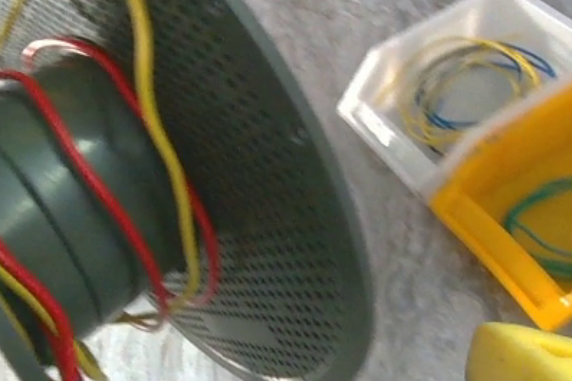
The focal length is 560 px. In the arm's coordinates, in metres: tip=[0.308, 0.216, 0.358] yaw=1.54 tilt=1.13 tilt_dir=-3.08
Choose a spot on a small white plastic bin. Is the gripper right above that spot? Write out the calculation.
Small white plastic bin: at (385, 134)
Where the gripper would land: below the image
Gap right in the image ≈ 0.091 m
Gap up in the image ≈ 0.269 m
Image right, in the arm's axes = (cos(yaw), sin(yaw)) = (cos(1.54), sin(1.54)) = (0.031, 1.000)
Image up, in the arm's axes = (-sin(yaw), cos(yaw)) = (-1.000, 0.031)
Move = gap right · image right + gap up · image up = 0.091 · (0.031, 1.000) + 0.269 · (-1.000, 0.031) = (-0.266, 0.099) m
New position = tip + move = (0.308, 0.216) + (-0.266, 0.099) = (0.042, 0.315) m
Distance to move = √((-0.266)² + 0.099²) = 0.284 m
Lined up (within 0.02 m)? 0.284 ≥ 0.02, so no
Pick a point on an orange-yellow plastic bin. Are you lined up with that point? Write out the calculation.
Orange-yellow plastic bin: at (497, 255)
Where the gripper would land: below the image
Gap right in the image ≈ 0.145 m
Gap up in the image ≈ 0.153 m
Image right, in the arm's axes = (cos(yaw), sin(yaw)) = (cos(1.54), sin(1.54)) = (0.031, 1.000)
Image up, in the arm's axes = (-sin(yaw), cos(yaw)) = (-1.000, 0.031)
Move = gap right · image right + gap up · image up = 0.145 · (0.031, 1.000) + 0.153 · (-1.000, 0.031) = (-0.149, 0.150) m
New position = tip + move = (0.308, 0.216) + (-0.149, 0.150) = (0.159, 0.366) m
Distance to move = √((-0.149)² + 0.150²) = 0.211 m
Lined up (within 0.02 m)? 0.211 ≥ 0.02, so no
